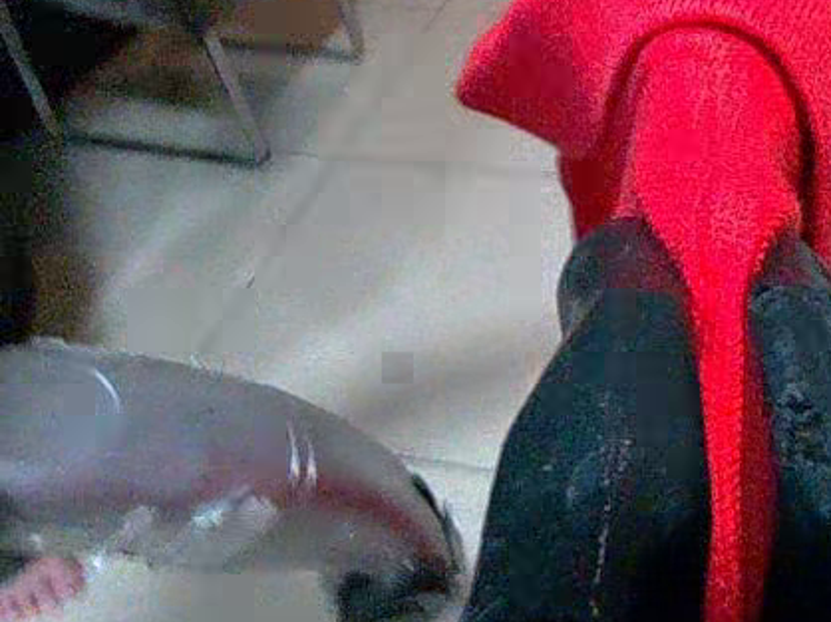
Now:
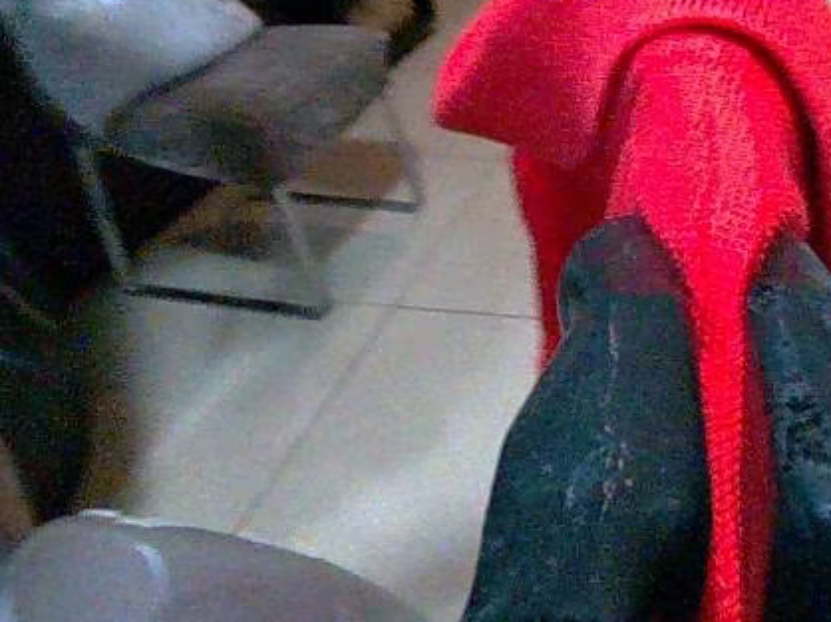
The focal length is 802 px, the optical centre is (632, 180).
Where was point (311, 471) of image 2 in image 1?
[261, 314]
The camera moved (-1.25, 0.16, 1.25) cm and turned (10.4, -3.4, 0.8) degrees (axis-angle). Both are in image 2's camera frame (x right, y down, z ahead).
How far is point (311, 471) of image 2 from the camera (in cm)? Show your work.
Same point in image 1: (261, 314)
Lens distortion: small
With the camera's turn undone = (261, 314) rotated by (-10.4, 3.4, -0.8) degrees = (304, 470)
Parallax in x = 304 - 311 = -7 px, too small to triangulate
Estimated depth ≈ 102.1 cm
